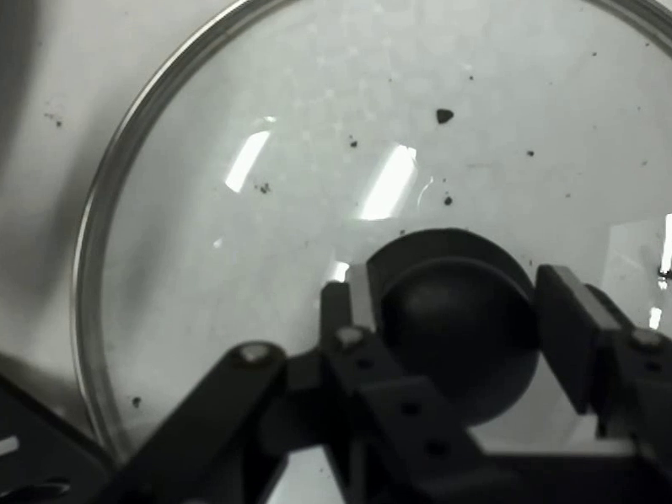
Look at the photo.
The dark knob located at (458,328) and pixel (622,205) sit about 3.7 inches from each other.
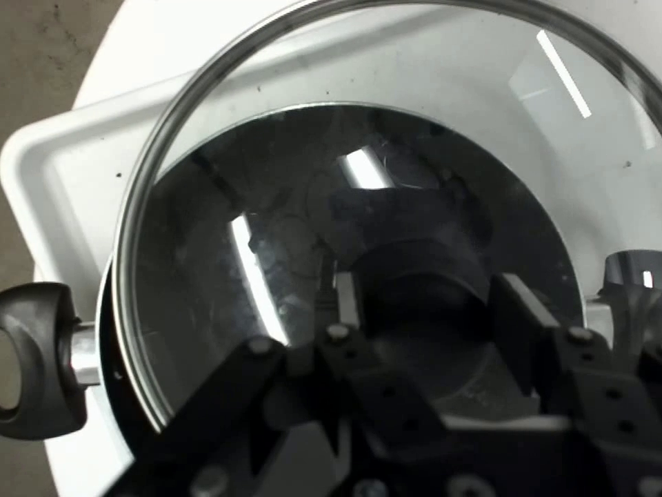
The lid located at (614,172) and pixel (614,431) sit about 12.3 inches from each other.
